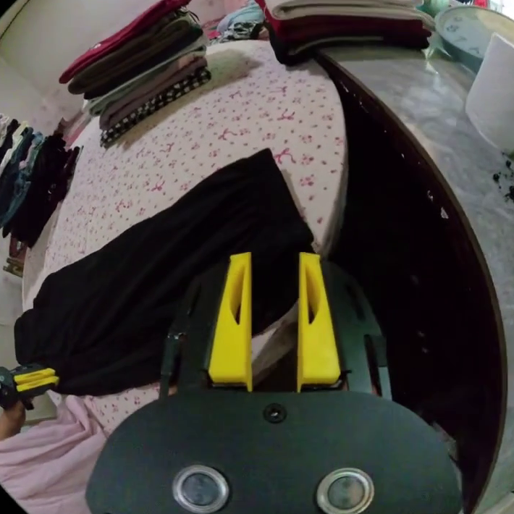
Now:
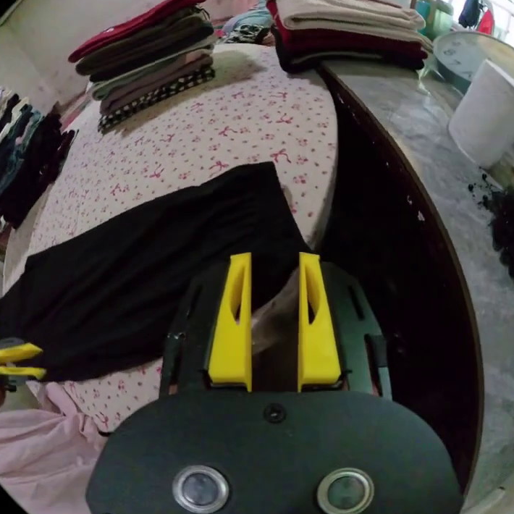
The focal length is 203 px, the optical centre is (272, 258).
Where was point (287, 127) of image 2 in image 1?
[289, 123]
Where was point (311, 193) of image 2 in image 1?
[320, 196]
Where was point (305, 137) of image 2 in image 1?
[310, 132]
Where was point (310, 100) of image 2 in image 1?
[312, 92]
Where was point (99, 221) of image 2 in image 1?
[107, 239]
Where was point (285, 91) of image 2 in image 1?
[284, 85]
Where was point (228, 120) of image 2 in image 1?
[227, 122]
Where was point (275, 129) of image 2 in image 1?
[276, 127]
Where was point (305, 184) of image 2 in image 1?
[312, 186]
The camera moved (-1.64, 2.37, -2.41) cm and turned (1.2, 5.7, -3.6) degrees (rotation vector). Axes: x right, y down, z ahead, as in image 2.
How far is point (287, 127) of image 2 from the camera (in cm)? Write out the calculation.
Match in image 1: (289, 123)
Lens distortion: too large to triangulate
Estimated depth: about 36.3 cm
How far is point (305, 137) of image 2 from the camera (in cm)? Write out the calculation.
Match in image 1: (310, 132)
Lens distortion: too large to triangulate
Estimated depth: about 34.8 cm
